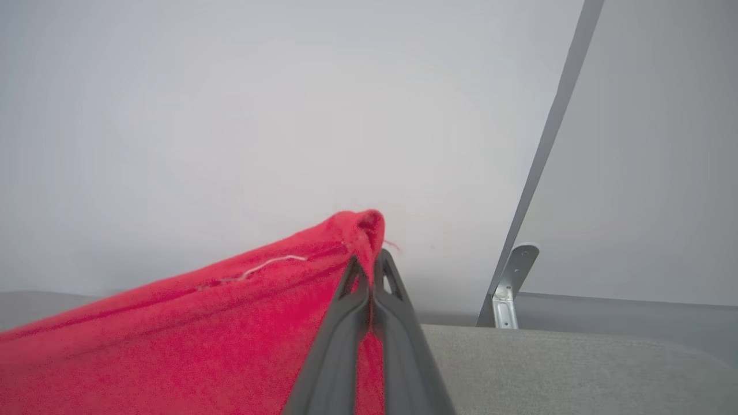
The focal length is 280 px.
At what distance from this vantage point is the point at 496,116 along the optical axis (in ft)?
0.94

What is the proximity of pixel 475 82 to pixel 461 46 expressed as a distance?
0.04 metres

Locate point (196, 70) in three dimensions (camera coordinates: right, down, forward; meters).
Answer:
(-0.178, -0.162, 0.287)

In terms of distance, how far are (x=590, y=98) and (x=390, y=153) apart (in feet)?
0.67

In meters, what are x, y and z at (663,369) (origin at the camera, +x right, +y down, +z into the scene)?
(0.251, 0.122, 0.229)

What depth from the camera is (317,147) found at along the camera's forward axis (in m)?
0.33

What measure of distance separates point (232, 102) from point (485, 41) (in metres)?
0.26

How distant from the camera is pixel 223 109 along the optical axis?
31.3 centimetres

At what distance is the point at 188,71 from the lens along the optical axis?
11.35 inches

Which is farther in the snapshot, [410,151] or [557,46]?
[410,151]

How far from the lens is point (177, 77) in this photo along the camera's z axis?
0.29 m

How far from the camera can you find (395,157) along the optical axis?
32.9cm

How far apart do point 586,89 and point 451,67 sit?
132 mm

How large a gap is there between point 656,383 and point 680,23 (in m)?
0.30

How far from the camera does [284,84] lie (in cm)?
28.8

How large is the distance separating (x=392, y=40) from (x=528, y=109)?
0.485 ft

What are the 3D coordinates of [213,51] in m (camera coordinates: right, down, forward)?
(-0.153, -0.173, 0.274)

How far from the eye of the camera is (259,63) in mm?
277

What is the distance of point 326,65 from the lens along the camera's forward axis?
10.73 inches
